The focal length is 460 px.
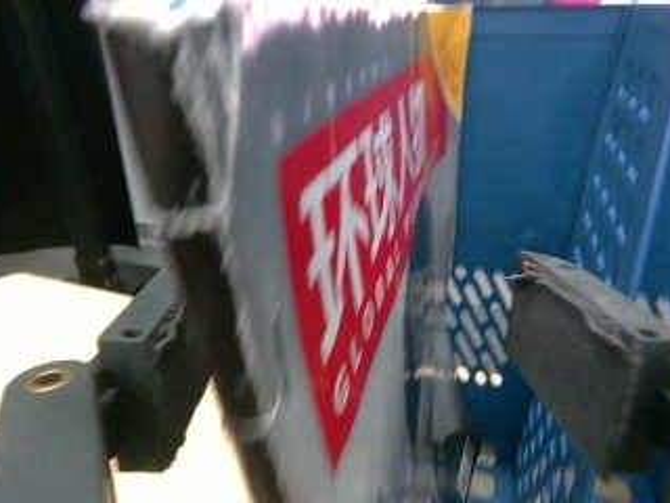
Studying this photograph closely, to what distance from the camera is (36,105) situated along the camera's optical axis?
126.5 cm

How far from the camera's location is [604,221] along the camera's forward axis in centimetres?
17.6

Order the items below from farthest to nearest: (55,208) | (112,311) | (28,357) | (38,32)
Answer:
(55,208) > (38,32) > (112,311) > (28,357)

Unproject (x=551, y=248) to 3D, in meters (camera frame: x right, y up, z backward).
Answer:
(0.116, 0.002, -0.245)

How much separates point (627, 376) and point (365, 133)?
60 mm

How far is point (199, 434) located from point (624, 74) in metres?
0.331

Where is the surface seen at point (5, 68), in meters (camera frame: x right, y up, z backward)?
(-0.931, 0.518, -1.256)

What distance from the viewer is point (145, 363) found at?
6.4 centimetres

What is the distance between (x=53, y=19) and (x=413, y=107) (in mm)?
1456

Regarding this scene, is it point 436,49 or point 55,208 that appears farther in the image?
point 55,208

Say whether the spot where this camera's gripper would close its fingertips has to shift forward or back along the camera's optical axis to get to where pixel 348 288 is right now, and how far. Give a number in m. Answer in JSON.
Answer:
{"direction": "back", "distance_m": 0.035}

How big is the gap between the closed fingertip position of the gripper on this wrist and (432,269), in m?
0.098

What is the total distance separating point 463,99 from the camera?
0.730 ft

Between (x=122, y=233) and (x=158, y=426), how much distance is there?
5.456 ft

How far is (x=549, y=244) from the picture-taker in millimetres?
244

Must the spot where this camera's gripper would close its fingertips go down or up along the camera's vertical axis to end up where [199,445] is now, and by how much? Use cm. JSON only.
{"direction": "down", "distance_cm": 13.2}

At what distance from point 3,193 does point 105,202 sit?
30.0 centimetres

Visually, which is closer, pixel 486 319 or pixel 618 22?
pixel 618 22

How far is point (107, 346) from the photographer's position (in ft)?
0.211

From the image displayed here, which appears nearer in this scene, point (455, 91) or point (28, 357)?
point (455, 91)

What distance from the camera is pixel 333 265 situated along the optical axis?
71 mm

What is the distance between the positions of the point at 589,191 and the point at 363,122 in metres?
0.168

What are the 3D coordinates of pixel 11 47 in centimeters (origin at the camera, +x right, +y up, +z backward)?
(-86.8, 54.9, -119.6)

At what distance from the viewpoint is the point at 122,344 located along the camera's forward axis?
64 mm

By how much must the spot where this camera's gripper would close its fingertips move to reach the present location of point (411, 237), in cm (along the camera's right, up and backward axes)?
(1.7, 1.1, -2.9)

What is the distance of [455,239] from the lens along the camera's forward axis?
10.18 inches

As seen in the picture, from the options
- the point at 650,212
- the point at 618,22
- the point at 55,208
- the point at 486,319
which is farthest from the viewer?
the point at 55,208
